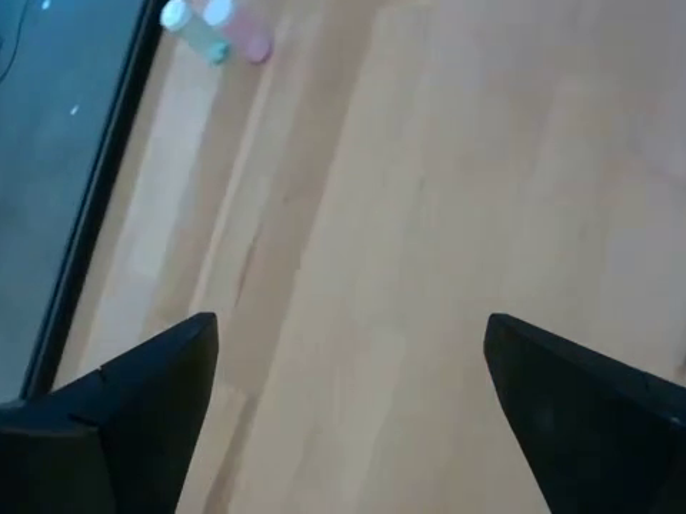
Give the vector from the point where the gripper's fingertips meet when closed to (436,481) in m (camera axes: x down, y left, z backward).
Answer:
(0.120, -0.056, -0.181)

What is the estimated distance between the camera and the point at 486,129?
0.32 metres

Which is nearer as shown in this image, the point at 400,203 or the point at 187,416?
the point at 187,416

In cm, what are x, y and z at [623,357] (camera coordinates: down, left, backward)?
(5.6, -15.4, -26.5)

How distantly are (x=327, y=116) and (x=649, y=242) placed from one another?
9.17 inches

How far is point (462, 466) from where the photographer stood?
0.29m

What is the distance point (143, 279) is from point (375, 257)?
0.23 metres

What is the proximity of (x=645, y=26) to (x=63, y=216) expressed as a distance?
211.5cm

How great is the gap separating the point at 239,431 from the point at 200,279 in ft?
0.43

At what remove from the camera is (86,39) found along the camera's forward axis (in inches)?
81.07

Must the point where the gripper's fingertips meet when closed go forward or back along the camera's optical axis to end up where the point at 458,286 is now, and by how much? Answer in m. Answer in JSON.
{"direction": "forward", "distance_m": 0.197}

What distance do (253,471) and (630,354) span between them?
10.30 inches

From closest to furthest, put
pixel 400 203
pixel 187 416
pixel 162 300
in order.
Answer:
1. pixel 187 416
2. pixel 400 203
3. pixel 162 300

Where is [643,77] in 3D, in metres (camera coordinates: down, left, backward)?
(-0.105, -0.176, -0.285)

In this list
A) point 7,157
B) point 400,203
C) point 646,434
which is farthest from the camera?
point 7,157

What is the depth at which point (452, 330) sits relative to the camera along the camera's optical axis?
303 millimetres

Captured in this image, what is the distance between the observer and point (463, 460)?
28.7 centimetres

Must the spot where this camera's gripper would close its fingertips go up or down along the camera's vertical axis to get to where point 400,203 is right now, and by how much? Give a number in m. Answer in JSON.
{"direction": "up", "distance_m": 0.058}

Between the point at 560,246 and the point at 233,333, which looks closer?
the point at 560,246

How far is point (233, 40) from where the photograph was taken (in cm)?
37.5

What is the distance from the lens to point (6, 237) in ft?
6.70

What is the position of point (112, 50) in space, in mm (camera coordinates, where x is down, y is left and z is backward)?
(-910, 1017, -1957)

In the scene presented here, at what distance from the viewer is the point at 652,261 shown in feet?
0.88

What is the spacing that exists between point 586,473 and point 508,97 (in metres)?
0.29

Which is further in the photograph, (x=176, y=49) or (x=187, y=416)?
(x=176, y=49)

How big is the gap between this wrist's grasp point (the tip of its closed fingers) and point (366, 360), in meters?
0.22

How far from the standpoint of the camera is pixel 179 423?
83 mm
